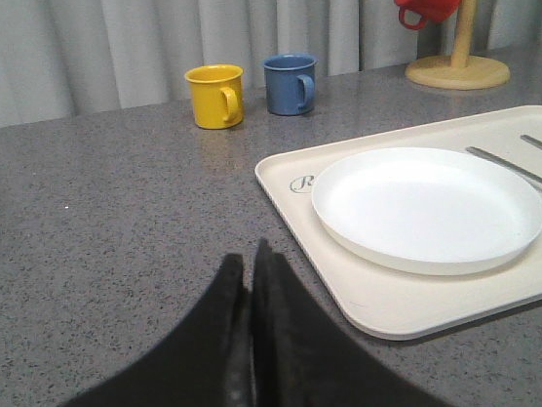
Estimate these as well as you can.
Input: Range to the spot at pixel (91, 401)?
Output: 6.0 cm from the camera.
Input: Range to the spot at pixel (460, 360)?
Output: 29.1 cm from the camera.
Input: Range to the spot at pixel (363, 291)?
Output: 34.4 cm from the camera.
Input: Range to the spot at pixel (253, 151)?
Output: 56.3 cm from the camera.
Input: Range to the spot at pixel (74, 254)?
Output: 40.4 cm from the camera.
